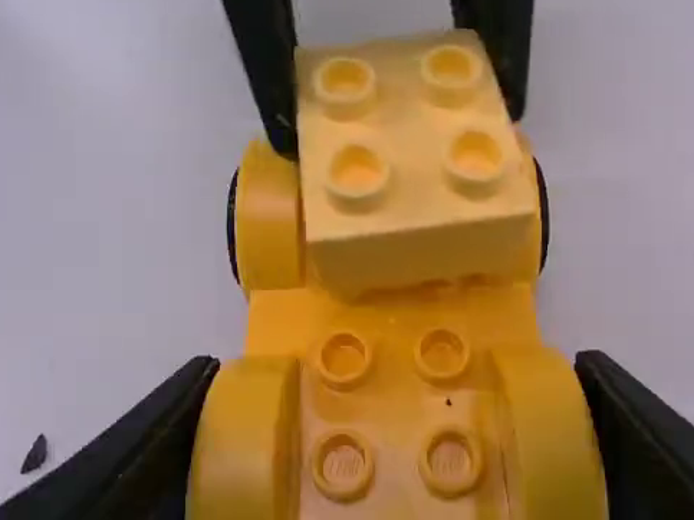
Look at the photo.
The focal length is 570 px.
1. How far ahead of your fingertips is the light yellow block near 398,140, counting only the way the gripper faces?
Something like 1.1 centimeters.
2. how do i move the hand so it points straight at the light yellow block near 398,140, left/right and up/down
Translate 0.1 centimeters to the left and 4.1 centimeters up.
